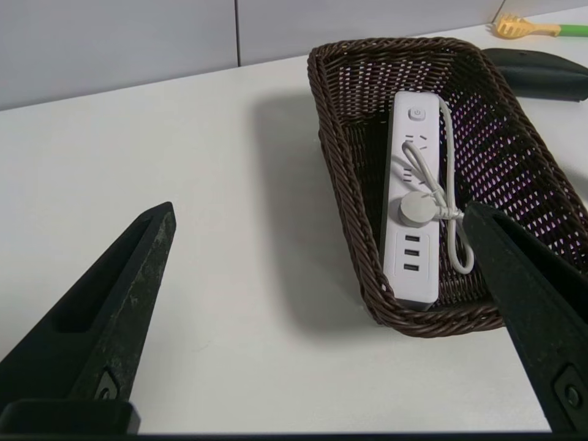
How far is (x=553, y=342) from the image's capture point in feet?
0.27

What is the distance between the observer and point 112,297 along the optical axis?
0.262ft

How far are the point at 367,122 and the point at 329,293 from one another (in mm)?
217

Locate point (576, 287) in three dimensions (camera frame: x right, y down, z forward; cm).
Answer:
(6.0, 1.4, 8.6)

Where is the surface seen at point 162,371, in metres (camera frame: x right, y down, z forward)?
(-0.114, 0.131, 0.340)

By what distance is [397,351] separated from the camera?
1.193ft

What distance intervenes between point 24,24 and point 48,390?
485 mm

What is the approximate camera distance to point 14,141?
17.74 inches

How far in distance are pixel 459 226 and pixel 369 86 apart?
18.6 cm

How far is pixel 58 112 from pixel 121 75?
0.09 metres

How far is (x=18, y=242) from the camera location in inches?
15.30

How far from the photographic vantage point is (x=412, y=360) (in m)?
0.36

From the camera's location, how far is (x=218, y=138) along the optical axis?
47.3cm

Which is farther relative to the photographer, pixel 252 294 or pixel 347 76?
pixel 347 76

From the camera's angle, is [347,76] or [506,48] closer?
[347,76]

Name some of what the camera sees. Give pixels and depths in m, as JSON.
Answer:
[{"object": "strip", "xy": [415, 202], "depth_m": 0.361}, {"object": "basket", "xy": [342, 171], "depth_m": 0.323}]

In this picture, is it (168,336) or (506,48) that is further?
(506,48)

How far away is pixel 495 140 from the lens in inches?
15.98
